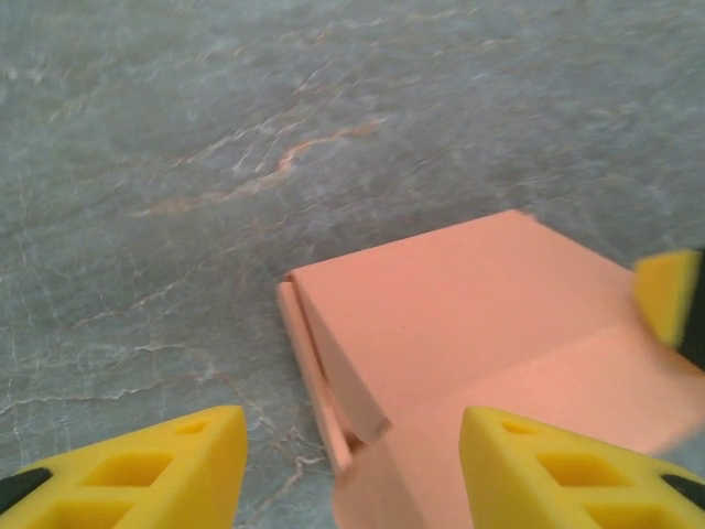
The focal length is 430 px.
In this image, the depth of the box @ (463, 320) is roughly 174 millimetres.
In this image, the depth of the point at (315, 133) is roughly 299 millimetres.
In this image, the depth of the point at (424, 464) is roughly 124 millimetres.
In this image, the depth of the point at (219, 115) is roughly 288 millimetres.
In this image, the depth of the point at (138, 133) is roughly 271 millimetres.
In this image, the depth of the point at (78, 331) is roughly 223 millimetres.
